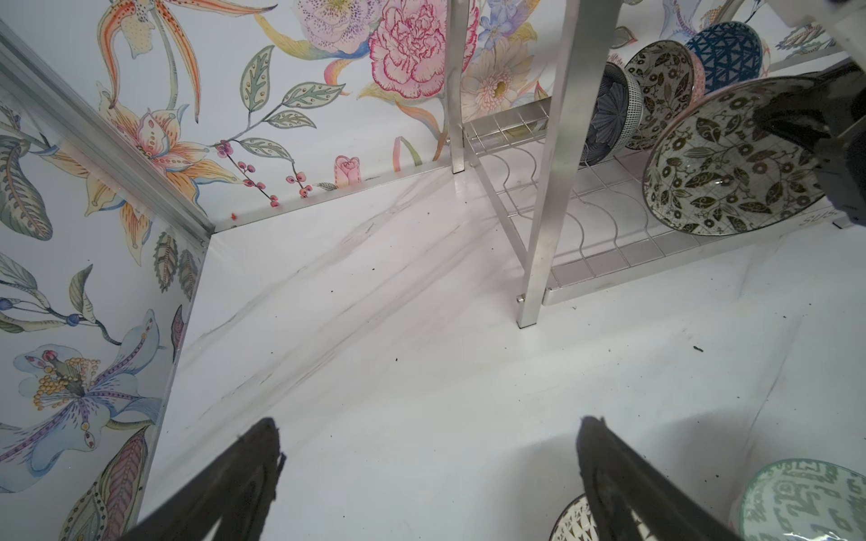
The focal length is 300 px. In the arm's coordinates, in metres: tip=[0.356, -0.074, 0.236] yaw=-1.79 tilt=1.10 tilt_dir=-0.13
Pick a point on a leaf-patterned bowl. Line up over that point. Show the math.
Leaf-patterned bowl: at (729, 179)
Where the gripper would land: (466, 478)
Gap right in the picture ≈ 0.262 m
Gap up in the picture ≈ 0.204 m
Picture right, in the arm's axes = (cos(yaw), sin(yaw)) = (cos(-1.79), sin(-1.79)) = (-0.217, -0.976)
Picture up, in the arm's axes = (-sin(yaw), cos(yaw)) = (0.976, -0.217)
Move = gap right · picture right + gap up · picture up = 0.262 · (-0.217, -0.976) + 0.204 · (0.976, -0.217) = (0.142, -0.300) m
Target = tip + move = (0.356, -0.074) + (0.142, -0.300) = (0.498, -0.374) m
Length of the move = √(0.142² + (-0.300)²) = 0.332 m
Already lined up (within 0.02 m)? 0.332 ≥ 0.02, so no
